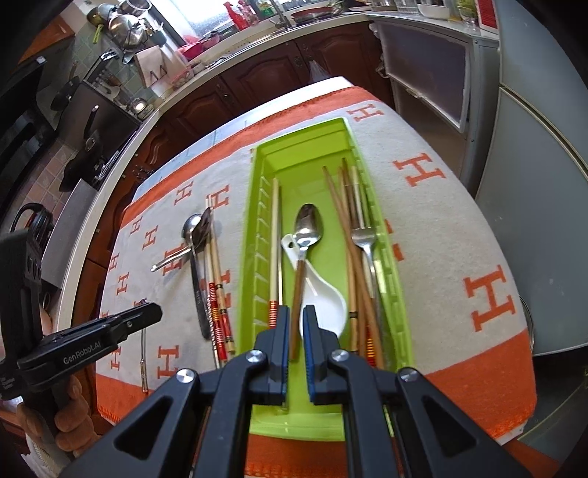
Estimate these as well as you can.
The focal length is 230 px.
how far away is the green utensil tray at (249,257) from the white ceramic spoon at (327,298)
Answer in a sentence.
=> It's about 7.4 centimetres.
How long would a straight line from the fork at (362,235) to the wood-handled steel spoon at (309,227) be? Answer in a sentence.
=> That's roughly 5.1 centimetres.
Can you tell me whether the wood-handled steel spoon at (309,227) or the white ceramic spoon at (327,298) is closer to the camera? Answer in a sentence.
=> The white ceramic spoon is closest.
Measure how far the spot at (108,220) and the spot at (171,217) are from each other. Answer in a sentence.
=> The distance is about 39.0 centimetres.
Distance of the spot at (199,166) relative to the spot at (359,239)? Answer in a sentence.
=> It's about 37.1 centimetres.
